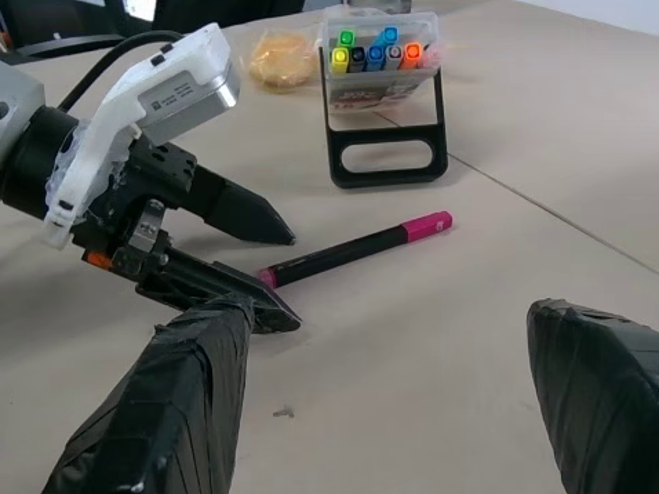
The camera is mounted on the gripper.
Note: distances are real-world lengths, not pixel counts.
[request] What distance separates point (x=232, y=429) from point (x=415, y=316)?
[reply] About 0.169 m.
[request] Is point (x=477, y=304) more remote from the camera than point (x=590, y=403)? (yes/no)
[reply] Yes.
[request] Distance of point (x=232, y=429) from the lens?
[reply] About 0.086 m.
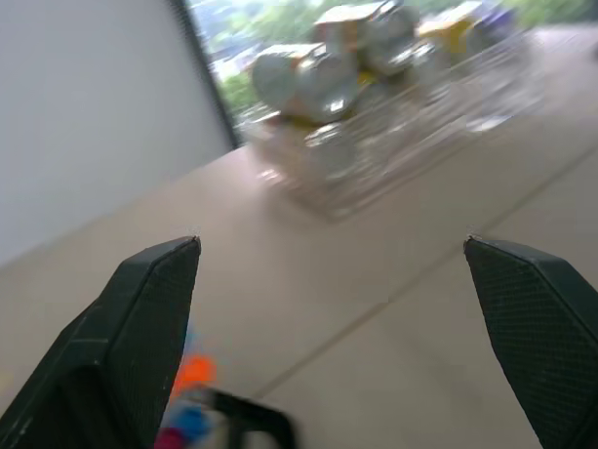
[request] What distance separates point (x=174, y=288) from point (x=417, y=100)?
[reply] About 0.311 m.
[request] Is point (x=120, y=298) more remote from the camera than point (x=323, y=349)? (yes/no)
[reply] No.
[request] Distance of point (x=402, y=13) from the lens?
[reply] About 0.322 m.
